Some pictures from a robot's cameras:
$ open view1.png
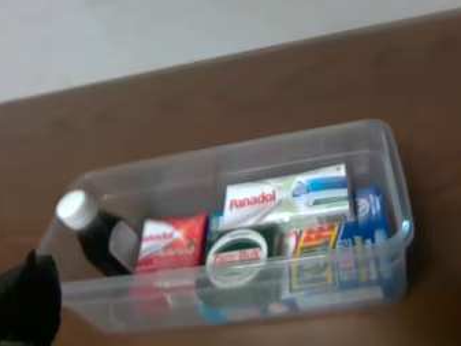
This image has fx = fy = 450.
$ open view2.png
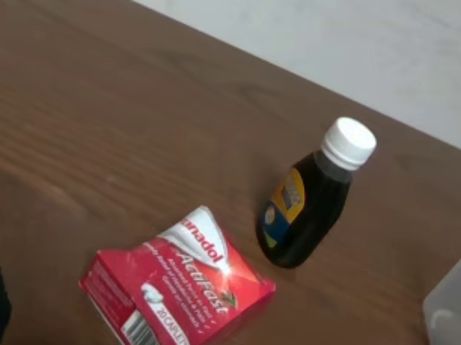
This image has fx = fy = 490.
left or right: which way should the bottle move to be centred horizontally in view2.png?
left
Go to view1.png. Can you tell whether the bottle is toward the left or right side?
left
